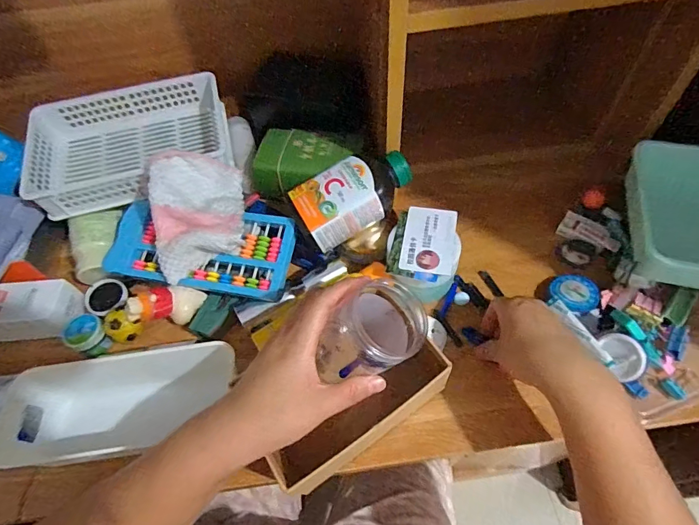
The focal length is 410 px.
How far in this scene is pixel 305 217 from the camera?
0.436m

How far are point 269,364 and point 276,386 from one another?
0.017 metres

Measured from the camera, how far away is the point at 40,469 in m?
0.400

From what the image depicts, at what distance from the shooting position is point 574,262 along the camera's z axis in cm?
49.0

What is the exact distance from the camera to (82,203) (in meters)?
0.488

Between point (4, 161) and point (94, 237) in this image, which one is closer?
point (94, 237)

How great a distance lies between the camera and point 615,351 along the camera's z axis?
1.343 feet

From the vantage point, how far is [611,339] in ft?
1.371

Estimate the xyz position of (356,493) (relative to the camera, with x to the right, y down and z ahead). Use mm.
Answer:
(10, 319, 574)

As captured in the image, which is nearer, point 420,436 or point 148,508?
point 148,508

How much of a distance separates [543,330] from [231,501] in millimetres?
453

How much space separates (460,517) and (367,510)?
1.930 feet

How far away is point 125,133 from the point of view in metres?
0.557

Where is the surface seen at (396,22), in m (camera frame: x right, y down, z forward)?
(0.041, -0.208, 0.360)

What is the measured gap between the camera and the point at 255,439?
0.947 feet

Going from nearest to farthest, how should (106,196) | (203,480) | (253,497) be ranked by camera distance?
(203,480), (106,196), (253,497)

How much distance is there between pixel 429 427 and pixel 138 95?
1.728ft

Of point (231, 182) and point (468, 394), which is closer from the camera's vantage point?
point (468, 394)

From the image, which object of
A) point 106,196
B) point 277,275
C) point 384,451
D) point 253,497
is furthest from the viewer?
point 253,497

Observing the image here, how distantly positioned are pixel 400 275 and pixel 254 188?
0.879 feet

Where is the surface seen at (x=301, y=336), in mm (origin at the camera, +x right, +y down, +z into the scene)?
(-35, 54, 303)

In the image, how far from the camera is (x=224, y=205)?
1.509 ft

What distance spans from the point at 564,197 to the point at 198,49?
54.7 cm
